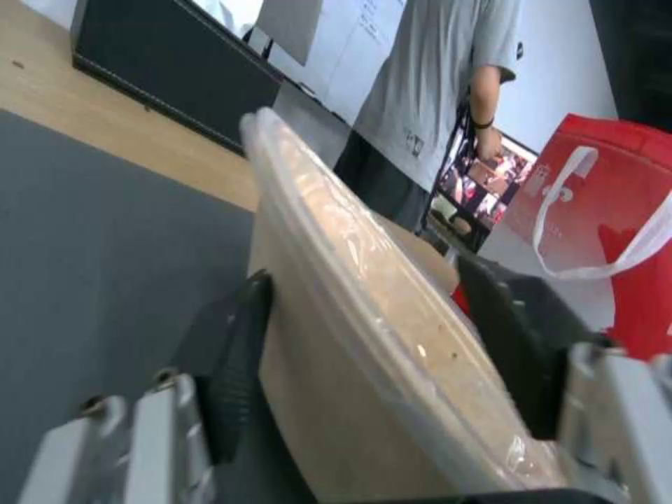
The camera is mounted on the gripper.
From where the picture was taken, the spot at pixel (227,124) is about 16.0 in away.
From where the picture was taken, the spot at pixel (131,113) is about 12.4 in away.
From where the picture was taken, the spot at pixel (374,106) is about 45.7 in away.
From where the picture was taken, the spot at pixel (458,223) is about 65.5 in away.
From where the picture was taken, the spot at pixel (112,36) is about 12.2 in away.
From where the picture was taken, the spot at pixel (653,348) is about 14.7 in away.
